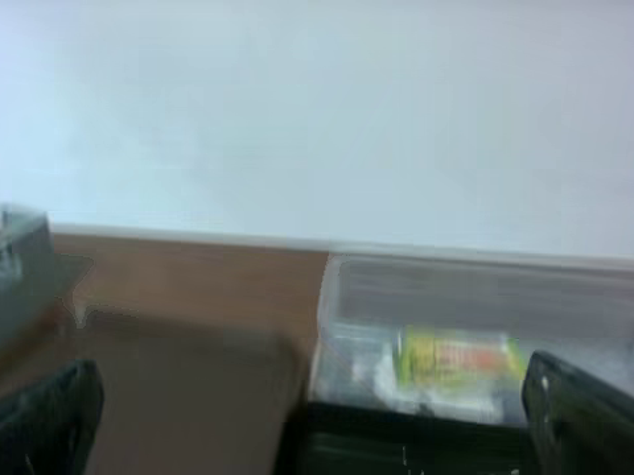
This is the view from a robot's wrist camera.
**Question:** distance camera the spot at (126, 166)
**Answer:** 63.9 cm.

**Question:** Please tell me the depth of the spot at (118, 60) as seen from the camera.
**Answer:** 57.5 cm.

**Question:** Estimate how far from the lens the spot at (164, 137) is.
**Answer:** 61.6 cm.

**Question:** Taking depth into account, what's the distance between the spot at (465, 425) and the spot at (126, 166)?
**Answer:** 56.6 cm.

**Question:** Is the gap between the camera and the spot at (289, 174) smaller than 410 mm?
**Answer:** No.

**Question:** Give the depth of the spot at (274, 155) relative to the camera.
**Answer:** 61.1 cm.

